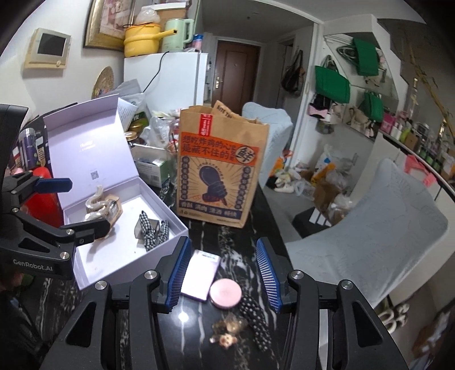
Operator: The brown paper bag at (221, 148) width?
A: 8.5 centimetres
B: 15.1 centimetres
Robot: B
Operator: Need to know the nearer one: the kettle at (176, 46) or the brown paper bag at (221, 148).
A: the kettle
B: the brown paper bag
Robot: B
